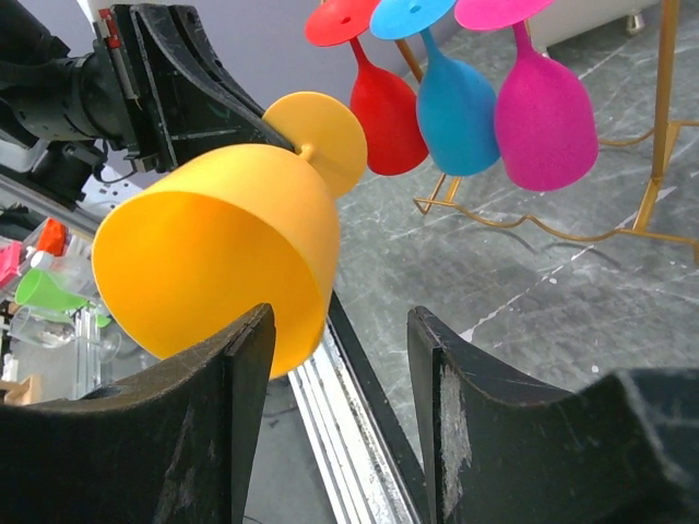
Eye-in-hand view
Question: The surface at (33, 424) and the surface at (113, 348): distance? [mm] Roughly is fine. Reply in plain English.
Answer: Straight-line distance, the surface at (33, 424) to the surface at (113, 348): 999 mm.

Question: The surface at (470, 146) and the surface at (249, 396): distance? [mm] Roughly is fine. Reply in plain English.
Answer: Straight-line distance, the surface at (470, 146) to the surface at (249, 396): 354 mm.

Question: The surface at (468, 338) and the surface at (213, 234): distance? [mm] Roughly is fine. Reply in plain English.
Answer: Straight-line distance, the surface at (468, 338) to the surface at (213, 234): 424 mm.

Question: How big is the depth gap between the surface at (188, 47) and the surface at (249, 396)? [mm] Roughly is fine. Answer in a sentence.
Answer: The surface at (188, 47) is more remote from the camera than the surface at (249, 396) by 160 mm.

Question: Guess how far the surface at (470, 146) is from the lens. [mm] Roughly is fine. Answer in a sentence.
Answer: The distance between the camera and the surface at (470, 146) comes out to 405 mm.

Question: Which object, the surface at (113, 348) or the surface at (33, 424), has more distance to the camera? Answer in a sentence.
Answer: Between the surface at (113, 348) and the surface at (33, 424), the greater distance from the camera belongs to the surface at (113, 348).

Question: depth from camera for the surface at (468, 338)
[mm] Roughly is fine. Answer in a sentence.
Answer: From the look of it, the surface at (468, 338) is 538 mm from the camera.

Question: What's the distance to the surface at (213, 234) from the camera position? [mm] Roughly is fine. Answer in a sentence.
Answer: The camera sees the surface at (213, 234) at a depth of 180 mm.

